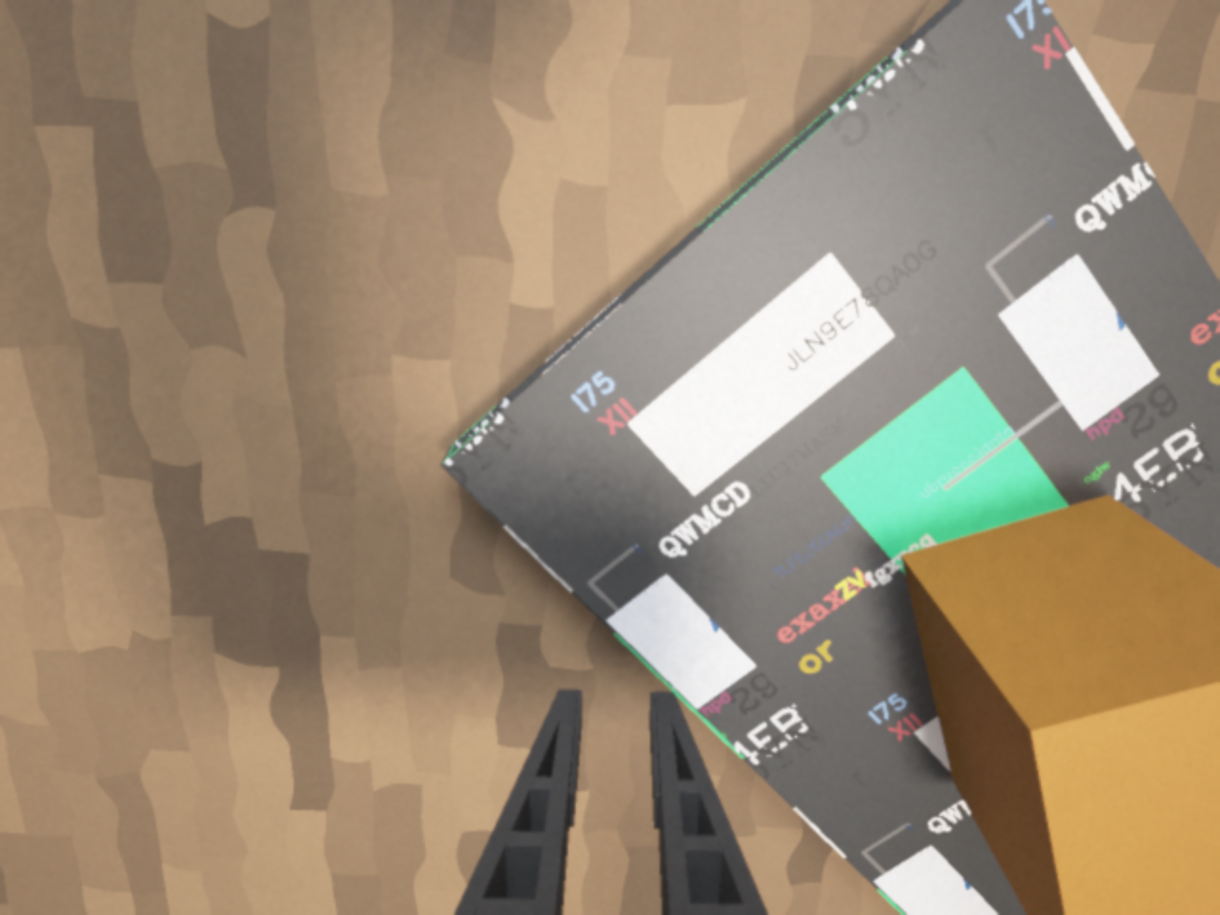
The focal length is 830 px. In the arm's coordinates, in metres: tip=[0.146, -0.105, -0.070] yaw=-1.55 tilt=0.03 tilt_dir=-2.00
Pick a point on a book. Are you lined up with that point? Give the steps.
Book: pixel (872, 420)
Spot straight below the gripper: (614, 632)
Gap right in the image ≈ 0.048 m
Gap up in the image ≈ 0.055 m
Image right, in the arm's axes = (cos(yaw), sin(yaw)) = (cos(-1.55), sin(-1.55)) = (0.021, -1.000)
Image up, in the arm's axes = (-sin(yaw), cos(yaw)) = (1.000, 0.021)
Move = gap right · image right + gap up · image up = 0.048 · (0.021, -1.000) + 0.055 · (1.000, 0.021) = (0.056, -0.047) m
Goal = tip + move = (0.146, -0.105) + (0.056, -0.047) = (0.202, -0.152) m
Length of the move = √(0.056² + (-0.047)²) = 0.073 m
Lined up (within 0.02 m)? 0.073 ≥ 0.02, so no
